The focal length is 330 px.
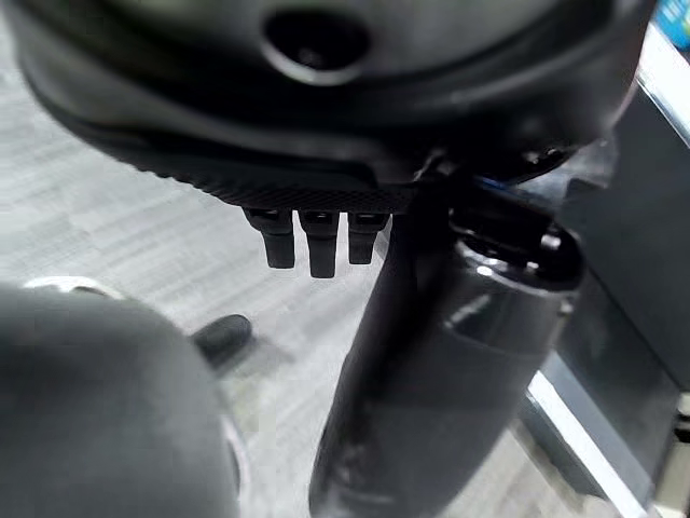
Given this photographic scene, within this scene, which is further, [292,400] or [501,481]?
[501,481]

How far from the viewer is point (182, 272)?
0.555 meters

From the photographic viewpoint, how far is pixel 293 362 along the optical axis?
0.574 metres

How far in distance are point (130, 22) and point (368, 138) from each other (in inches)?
1.39

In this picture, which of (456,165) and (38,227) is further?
(38,227)

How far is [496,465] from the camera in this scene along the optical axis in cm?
69.3

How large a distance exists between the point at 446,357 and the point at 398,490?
0.050 m

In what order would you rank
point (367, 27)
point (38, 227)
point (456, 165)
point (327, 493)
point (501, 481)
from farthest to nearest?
point (501, 481) → point (38, 227) → point (327, 493) → point (456, 165) → point (367, 27)

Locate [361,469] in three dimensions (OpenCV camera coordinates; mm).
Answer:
(0, 56, 92)

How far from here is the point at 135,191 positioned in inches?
22.54

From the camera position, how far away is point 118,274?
0.520 m

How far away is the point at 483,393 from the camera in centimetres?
7.2

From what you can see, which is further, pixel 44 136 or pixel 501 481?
pixel 501 481

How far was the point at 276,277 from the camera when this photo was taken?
61.4 centimetres

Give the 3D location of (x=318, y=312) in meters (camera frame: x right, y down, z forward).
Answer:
(-0.080, 0.078, 0.622)

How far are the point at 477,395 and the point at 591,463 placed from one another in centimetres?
70.9

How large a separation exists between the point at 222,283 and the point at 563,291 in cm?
58.5

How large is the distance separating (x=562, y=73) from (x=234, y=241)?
0.620 metres

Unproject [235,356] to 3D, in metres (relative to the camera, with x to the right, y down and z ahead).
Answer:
(-0.207, 0.141, 0.542)

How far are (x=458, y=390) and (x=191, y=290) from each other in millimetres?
568

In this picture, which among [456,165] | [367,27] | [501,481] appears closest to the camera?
[367,27]

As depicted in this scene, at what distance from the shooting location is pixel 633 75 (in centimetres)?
5.1

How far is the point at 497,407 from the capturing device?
0.073m
